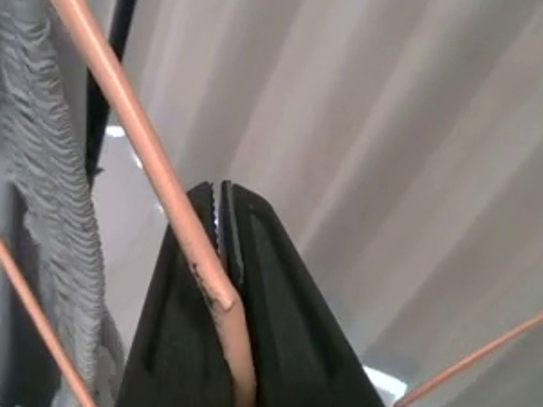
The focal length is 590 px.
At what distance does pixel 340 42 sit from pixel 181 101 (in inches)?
19.13

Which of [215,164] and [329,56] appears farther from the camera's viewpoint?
[215,164]

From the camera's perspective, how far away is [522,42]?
3.298 ft

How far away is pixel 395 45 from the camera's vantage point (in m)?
1.126

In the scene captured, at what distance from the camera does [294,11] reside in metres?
1.231

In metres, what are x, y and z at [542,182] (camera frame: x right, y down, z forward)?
(0.448, -0.034, 1.067)

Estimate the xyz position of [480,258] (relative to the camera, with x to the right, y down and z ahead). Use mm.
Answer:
(390, 106, 1183)

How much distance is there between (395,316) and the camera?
133.3cm

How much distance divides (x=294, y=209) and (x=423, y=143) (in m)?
0.347

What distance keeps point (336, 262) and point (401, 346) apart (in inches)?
9.34

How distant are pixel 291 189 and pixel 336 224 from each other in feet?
0.455

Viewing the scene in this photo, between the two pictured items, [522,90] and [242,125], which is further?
[242,125]

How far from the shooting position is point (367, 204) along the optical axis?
50.65 inches

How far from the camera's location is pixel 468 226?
116.8 cm

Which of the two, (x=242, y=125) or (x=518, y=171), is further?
(x=242, y=125)

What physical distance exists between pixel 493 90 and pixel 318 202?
1.449ft

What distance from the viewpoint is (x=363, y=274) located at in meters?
1.372

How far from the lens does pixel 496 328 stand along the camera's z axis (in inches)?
46.59

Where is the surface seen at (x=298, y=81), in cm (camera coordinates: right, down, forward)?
(5.2, -26.1, 128.0)

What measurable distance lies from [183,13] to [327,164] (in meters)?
0.511

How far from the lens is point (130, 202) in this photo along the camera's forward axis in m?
1.585
